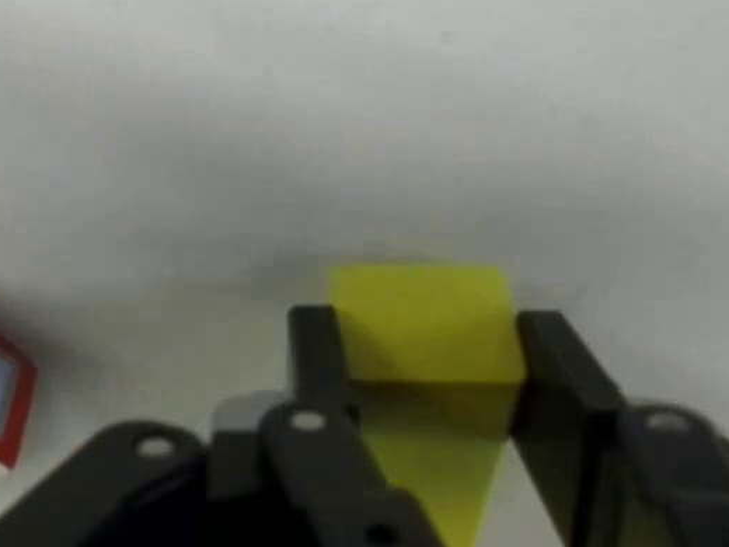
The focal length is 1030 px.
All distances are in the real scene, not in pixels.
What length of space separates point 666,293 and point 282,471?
0.106 meters

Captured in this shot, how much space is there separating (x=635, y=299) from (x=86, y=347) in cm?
10.1

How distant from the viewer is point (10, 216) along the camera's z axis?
16.9cm

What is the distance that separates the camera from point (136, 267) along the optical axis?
0.178 metres

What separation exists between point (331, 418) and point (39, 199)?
0.072m

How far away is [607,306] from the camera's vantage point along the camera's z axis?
0.196 m

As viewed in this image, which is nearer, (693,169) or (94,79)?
(94,79)

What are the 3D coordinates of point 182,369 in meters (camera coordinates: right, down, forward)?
(-0.034, 0.018, 0.190)

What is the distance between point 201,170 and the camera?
0.558ft

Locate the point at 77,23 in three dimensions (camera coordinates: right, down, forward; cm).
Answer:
(-4.4, -3.9, 15.5)

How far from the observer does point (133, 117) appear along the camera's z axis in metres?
0.164

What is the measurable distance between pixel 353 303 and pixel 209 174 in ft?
0.107

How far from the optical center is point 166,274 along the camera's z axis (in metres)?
0.179

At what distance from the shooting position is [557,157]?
17.9 centimetres

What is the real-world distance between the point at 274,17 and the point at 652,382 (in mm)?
104

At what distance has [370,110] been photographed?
0.169m

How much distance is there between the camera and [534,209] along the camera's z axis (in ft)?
0.601

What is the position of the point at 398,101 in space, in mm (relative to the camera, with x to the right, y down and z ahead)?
(5, -28, 169)

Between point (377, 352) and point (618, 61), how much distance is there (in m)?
0.062

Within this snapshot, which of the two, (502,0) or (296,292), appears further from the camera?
(296,292)

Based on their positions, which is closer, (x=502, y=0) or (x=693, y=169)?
(x=502, y=0)
